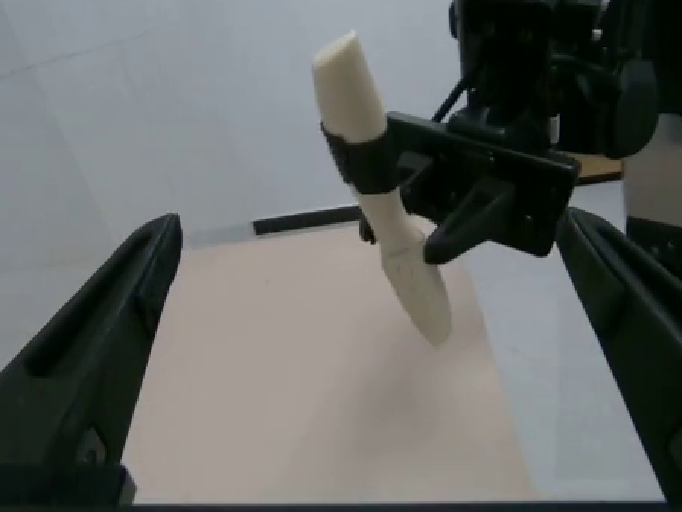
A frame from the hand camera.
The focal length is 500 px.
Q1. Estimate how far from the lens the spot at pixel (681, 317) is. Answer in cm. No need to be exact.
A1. 9

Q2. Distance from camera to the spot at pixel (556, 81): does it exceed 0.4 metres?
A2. No.

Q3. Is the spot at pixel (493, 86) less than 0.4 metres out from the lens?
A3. Yes.

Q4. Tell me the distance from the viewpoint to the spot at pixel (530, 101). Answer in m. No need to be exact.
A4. 0.28

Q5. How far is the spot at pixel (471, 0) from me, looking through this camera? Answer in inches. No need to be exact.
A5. 10

